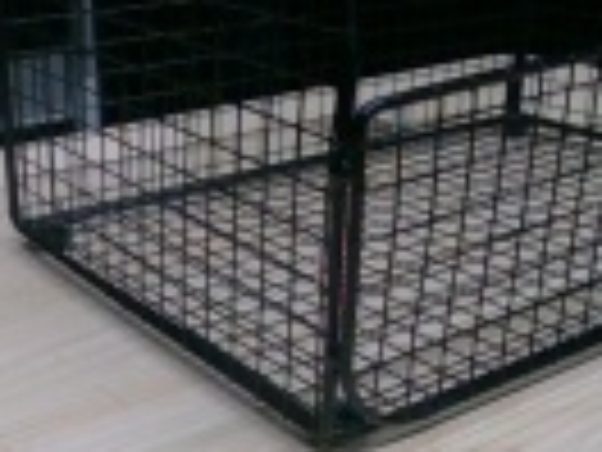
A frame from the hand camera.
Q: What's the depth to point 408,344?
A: Point 408,344 sits about 13.5 in away.
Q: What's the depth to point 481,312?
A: Point 481,312 sits about 14.6 in away.
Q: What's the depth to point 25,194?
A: Point 25,194 sits about 18.4 in away.
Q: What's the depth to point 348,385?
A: Point 348,385 sits about 11.2 in away.
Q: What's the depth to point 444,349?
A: Point 444,349 sits about 13.1 in away.
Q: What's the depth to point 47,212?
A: Point 47,212 sits about 17.9 in away.
